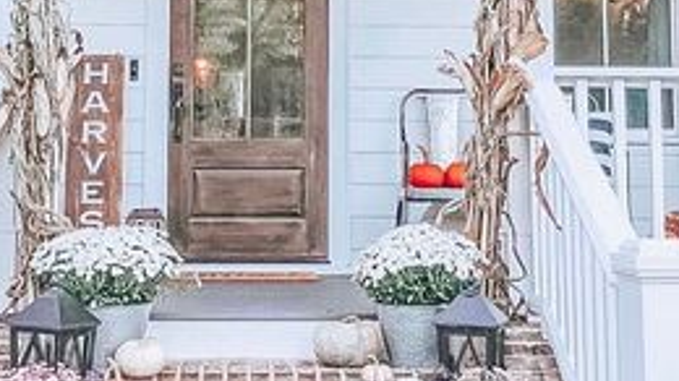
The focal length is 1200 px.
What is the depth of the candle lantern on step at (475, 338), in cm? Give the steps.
Edge pixels: (458, 295), (458, 373)
Physical size ≈ 24.0 cm
Size in the image = 373 − 295 = 78 px
Depth = focal length × physical size / size in the image = 1200 × 24.0 / 78 = 369.2 cm
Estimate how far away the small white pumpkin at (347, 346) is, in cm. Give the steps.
Edge pixels: (312, 343), (382, 343)
Physical size ≈ 23.3 cm
Size in the image = 382 − 312 = 70 px
Depth = focal length × physical size / size in the image = 1200 × 23.3 / 70 = 399.4 cm
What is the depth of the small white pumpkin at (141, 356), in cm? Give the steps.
Edge pixels: (112, 359), (164, 359)
Physical size ≈ 16.5 cm
Size in the image = 164 − 112 = 52 px
Depth = focal length × physical size / size in the image = 1200 × 16.5 / 52 = 380.8 cm
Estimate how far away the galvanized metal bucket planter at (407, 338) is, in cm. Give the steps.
Edge pixels: (407, 305), (407, 371)
Physical size ≈ 21.7 cm
Size in the image = 371 − 305 = 66 px
Depth = focal length × physical size / size in the image = 1200 × 21.7 / 66 = 394.5 cm
